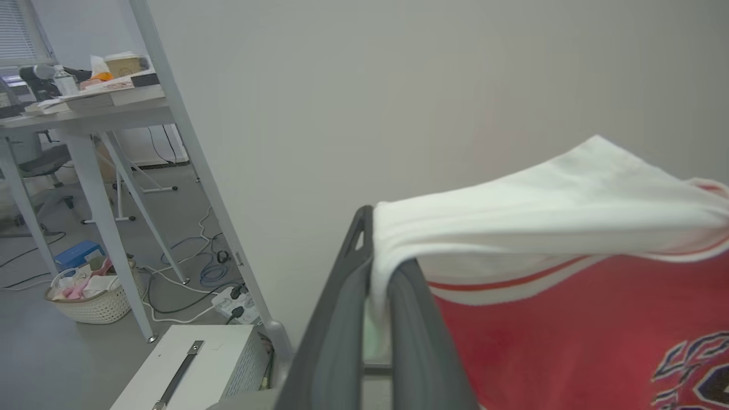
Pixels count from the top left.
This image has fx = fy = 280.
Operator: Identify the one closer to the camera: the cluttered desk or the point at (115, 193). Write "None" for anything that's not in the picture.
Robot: cluttered desk
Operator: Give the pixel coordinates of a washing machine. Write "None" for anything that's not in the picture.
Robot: None
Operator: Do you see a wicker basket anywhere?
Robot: yes
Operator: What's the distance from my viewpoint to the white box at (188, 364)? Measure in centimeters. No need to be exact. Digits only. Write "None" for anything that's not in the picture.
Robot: 67
